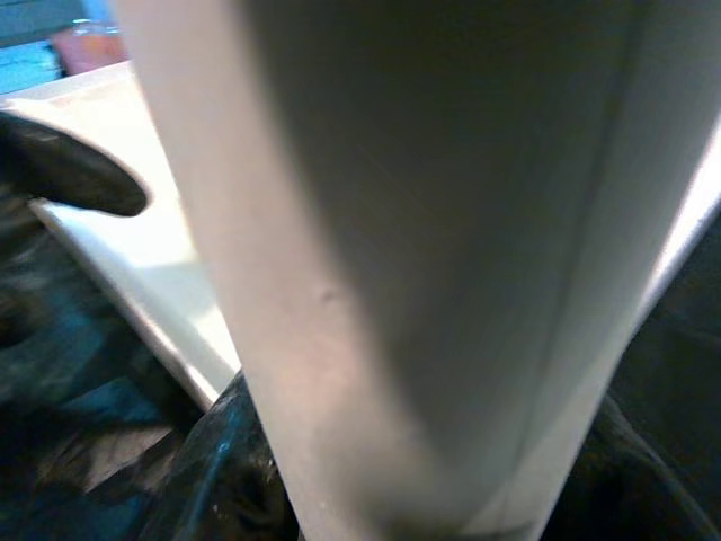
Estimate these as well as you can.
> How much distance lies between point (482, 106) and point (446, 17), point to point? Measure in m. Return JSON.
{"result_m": 0.009}
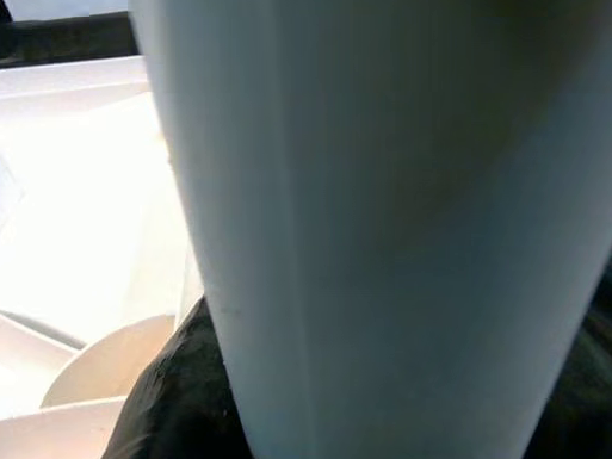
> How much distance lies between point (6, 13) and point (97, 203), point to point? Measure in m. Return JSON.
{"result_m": 0.386}
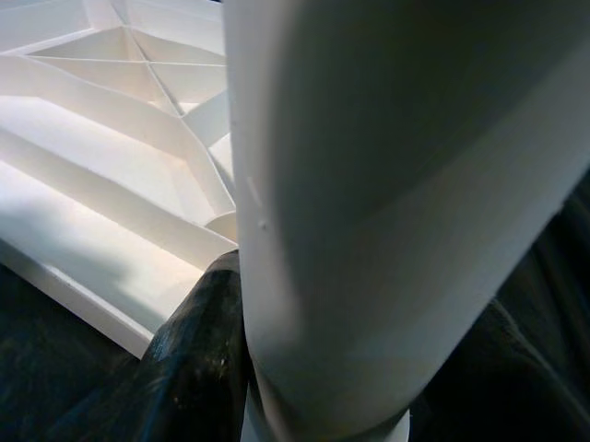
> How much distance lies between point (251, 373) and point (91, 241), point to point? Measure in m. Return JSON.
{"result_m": 0.123}
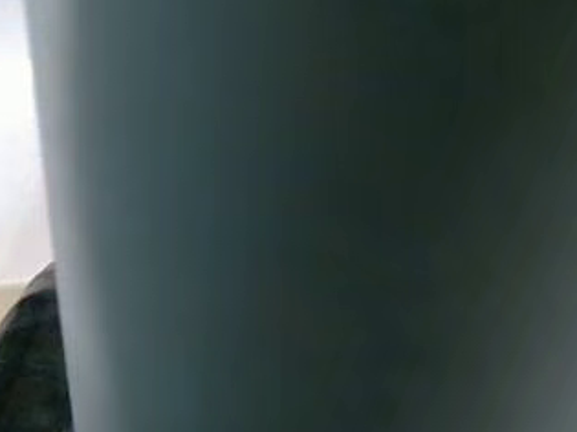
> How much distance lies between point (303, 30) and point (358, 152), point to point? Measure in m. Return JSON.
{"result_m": 0.008}
